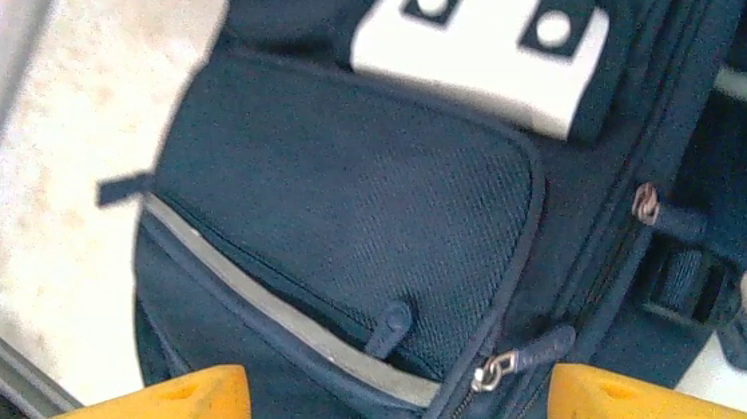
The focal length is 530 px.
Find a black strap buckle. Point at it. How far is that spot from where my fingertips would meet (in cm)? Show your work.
Where the fingertips would meet: at (399, 390), depth ≈ 9.3 cm
Black strap buckle: at (691, 286), depth ≈ 21.8 cm
Ahead = object depth − fingertip depth = 21.8 − 9.3 = 12.5 cm
Right of the fingertips ≈ 12.3 cm
Down from the fingertips ≈ 0.4 cm
Total distance = √(ahead² + right² + down²) = √(12.5² + 12.3² + 0.4²) = 17.5 cm
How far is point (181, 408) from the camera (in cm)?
7.3
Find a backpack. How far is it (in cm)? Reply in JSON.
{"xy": [495, 132], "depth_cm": 20.2}
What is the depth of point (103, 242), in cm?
48.2
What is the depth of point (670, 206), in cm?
21.7
